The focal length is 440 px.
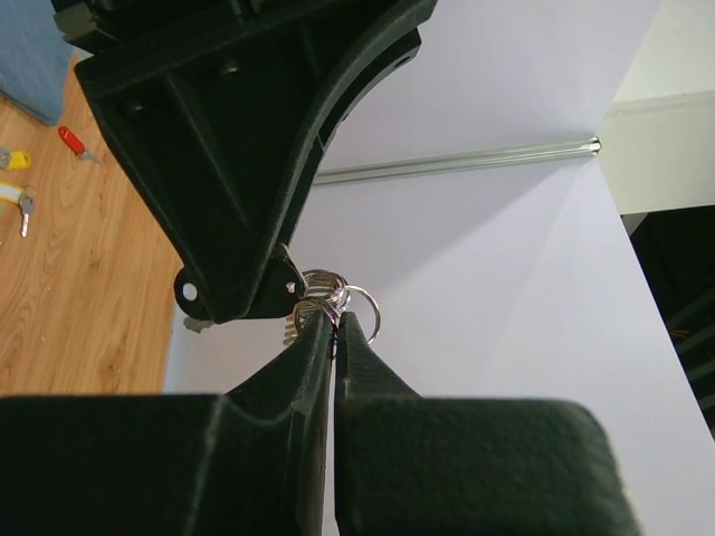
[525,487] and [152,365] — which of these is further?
[152,365]

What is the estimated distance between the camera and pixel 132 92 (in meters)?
0.12

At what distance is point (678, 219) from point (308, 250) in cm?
263.6

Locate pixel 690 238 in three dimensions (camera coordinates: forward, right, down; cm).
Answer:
(251.1, 196.7, -15.7)

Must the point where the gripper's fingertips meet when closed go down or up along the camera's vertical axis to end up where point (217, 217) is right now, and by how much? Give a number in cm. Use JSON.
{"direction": "up", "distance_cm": 3.5}

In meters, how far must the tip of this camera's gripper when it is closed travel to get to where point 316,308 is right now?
0.01

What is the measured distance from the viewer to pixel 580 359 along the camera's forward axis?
0.77 m

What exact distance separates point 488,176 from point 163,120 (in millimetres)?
938

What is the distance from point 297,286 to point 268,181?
47 millimetres

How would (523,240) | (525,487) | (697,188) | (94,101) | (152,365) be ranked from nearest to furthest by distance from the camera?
(525,487) → (94,101) → (152,365) → (523,240) → (697,188)

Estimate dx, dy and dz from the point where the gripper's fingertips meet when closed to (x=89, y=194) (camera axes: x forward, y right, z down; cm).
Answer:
(51.4, -40.0, -12.8)

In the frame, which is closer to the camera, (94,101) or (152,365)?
(94,101)

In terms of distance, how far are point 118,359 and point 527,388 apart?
68.8cm

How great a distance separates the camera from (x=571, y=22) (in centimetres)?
73.3

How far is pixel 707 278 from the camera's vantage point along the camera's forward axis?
2405mm

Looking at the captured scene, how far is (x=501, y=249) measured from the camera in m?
0.90

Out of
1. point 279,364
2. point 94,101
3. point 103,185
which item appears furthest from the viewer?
point 103,185

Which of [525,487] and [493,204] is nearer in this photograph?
[525,487]

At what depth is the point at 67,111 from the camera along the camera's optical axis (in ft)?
2.07

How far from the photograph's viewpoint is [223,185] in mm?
135

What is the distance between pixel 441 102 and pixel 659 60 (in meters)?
0.81

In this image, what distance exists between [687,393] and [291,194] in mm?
859

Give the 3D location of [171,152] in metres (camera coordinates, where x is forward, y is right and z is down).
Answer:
(0.135, -0.057, -0.035)

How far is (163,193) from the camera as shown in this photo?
13.8 cm

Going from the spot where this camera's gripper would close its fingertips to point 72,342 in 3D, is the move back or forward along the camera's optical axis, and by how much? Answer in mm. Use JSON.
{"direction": "forward", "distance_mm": 444}

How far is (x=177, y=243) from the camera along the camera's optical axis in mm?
141

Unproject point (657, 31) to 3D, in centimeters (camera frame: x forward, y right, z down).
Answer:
(127.1, 89.6, -69.0)
